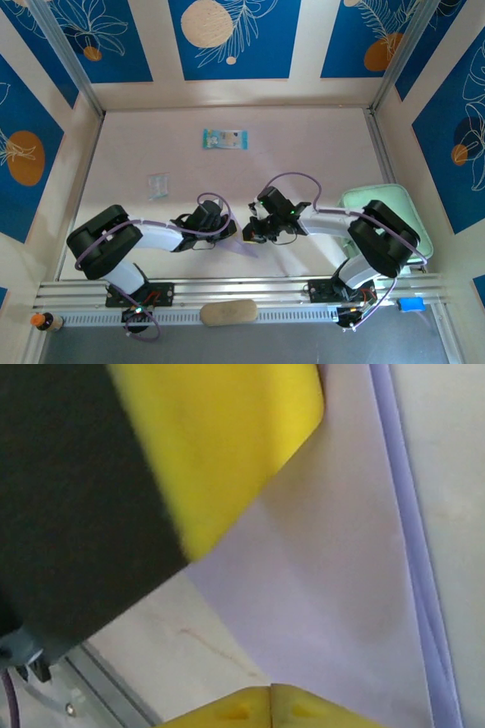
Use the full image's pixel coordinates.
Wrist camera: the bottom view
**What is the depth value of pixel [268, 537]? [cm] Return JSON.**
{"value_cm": 12.4}

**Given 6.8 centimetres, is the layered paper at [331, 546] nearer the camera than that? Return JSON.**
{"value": false}

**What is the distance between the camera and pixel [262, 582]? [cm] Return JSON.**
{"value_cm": 13.2}

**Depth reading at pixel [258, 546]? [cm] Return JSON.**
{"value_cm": 12.8}

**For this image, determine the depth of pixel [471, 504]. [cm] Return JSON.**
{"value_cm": 8.1}

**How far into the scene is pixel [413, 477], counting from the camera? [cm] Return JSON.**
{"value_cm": 8.8}

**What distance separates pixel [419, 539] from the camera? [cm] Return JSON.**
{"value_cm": 9.1}

